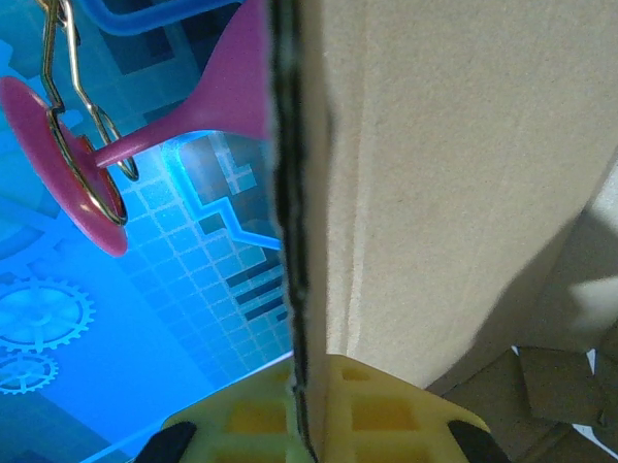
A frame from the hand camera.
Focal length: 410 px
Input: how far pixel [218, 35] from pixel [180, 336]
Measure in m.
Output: 0.428
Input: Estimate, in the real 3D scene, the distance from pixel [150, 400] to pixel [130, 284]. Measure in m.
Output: 0.260
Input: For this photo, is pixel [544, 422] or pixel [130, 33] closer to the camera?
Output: pixel [544, 422]
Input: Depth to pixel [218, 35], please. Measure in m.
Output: 0.397
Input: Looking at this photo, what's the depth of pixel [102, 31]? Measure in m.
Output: 0.357
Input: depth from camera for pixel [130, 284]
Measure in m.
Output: 0.523
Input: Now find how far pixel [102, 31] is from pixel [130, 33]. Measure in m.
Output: 0.023
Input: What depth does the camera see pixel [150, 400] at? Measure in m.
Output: 0.670
